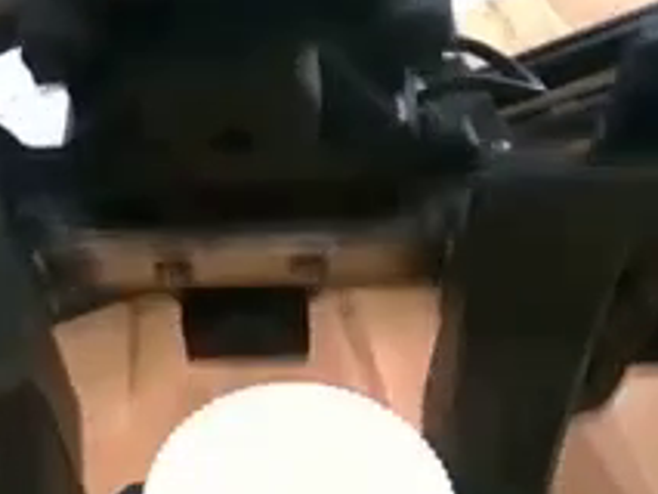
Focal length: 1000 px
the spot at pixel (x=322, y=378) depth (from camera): 19.6 in
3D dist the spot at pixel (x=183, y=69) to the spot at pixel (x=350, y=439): 2.6 in
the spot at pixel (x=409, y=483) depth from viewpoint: 3.3 in
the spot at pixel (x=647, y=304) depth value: 5.9 in
